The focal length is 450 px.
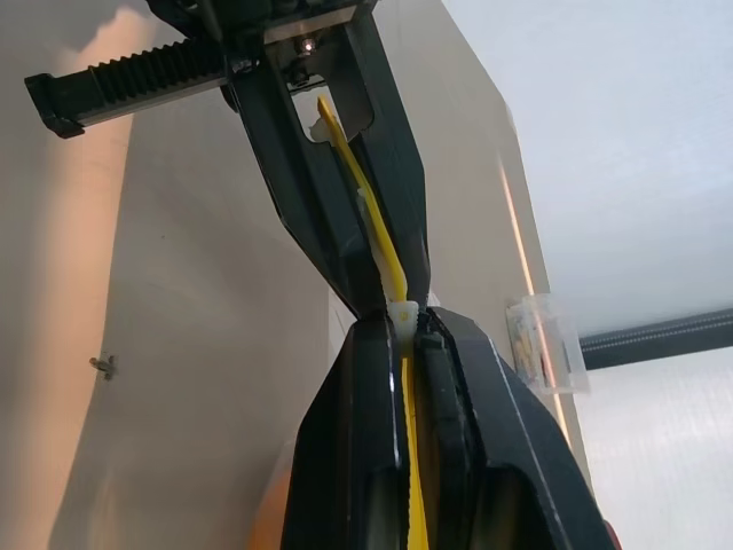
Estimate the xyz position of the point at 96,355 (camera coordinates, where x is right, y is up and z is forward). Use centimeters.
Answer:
(-7.8, -2.4, 13.2)

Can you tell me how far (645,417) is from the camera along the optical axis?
72.8 centimetres

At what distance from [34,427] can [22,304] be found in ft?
0.108

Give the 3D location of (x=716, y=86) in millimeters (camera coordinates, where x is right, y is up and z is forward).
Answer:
(557, 293, 698)

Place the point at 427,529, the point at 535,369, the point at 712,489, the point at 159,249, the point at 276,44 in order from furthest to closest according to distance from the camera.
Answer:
the point at 712,489, the point at 535,369, the point at 159,249, the point at 276,44, the point at 427,529

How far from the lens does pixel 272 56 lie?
0.104m

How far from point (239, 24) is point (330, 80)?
0.029 metres

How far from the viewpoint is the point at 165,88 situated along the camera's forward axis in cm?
10.7

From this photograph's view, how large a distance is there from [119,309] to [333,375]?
0.098 meters

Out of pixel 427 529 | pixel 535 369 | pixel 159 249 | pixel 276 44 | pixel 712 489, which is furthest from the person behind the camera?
pixel 712 489

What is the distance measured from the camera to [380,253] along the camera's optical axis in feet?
0.334

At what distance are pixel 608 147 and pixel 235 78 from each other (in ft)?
2.753

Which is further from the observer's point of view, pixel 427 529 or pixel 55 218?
pixel 55 218

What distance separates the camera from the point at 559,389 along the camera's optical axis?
1.401 feet

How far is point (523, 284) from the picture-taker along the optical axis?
55.3cm

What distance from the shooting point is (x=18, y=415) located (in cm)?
11.3

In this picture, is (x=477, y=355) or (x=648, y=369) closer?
(x=477, y=355)

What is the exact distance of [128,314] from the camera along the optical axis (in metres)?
0.143

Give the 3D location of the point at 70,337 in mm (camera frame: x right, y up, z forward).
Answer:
(-83, -18, 128)

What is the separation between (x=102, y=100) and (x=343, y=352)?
8.5 centimetres

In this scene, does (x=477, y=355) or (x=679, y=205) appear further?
(x=679, y=205)

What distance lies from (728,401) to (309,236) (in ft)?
2.697

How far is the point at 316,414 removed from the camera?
6.7 cm
